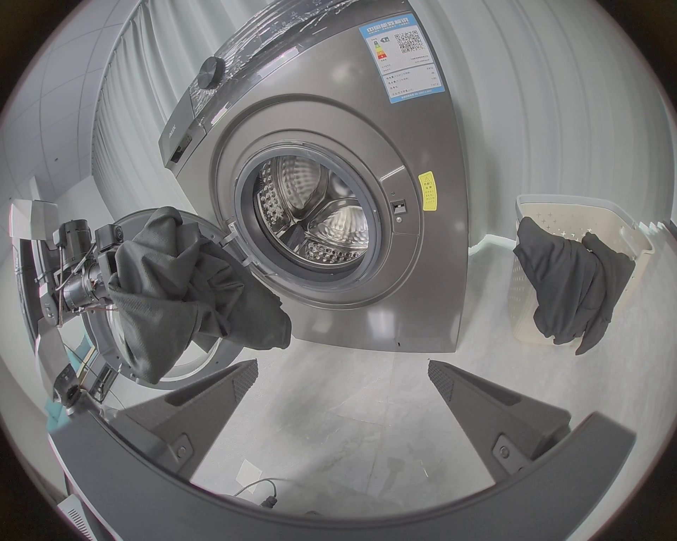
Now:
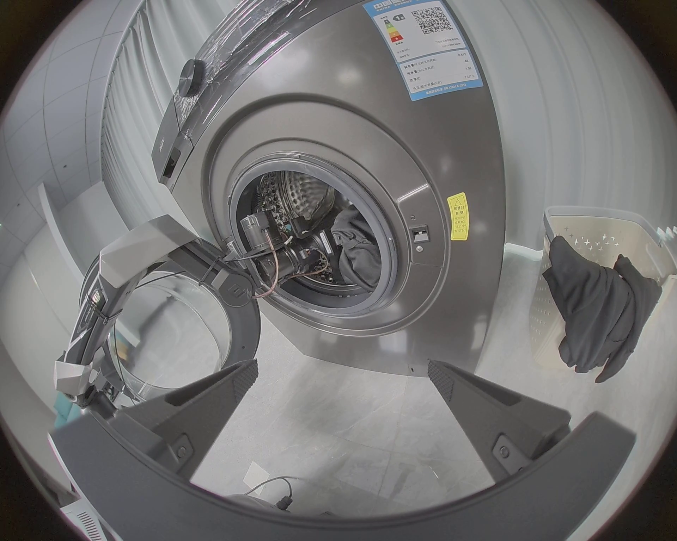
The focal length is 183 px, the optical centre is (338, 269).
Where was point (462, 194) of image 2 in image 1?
[430, 173]
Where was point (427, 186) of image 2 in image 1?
[403, 167]
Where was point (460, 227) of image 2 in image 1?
[430, 199]
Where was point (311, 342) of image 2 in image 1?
[303, 320]
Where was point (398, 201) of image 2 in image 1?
[381, 180]
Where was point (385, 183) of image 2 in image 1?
[371, 165]
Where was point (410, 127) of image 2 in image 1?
[389, 123]
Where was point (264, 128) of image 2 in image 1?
[274, 120]
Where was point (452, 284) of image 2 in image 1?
[428, 251]
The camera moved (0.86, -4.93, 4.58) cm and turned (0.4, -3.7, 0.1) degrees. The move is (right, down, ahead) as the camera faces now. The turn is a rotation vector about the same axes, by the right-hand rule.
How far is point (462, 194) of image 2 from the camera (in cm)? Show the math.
Same point in image 1: (430, 173)
Lens distortion: too large to triangulate
Estimated depth ~ 15.5 cm
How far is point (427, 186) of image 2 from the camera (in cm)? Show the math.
Same point in image 1: (403, 167)
Lens distortion: too large to triangulate
Estimated depth ~ 16.7 cm
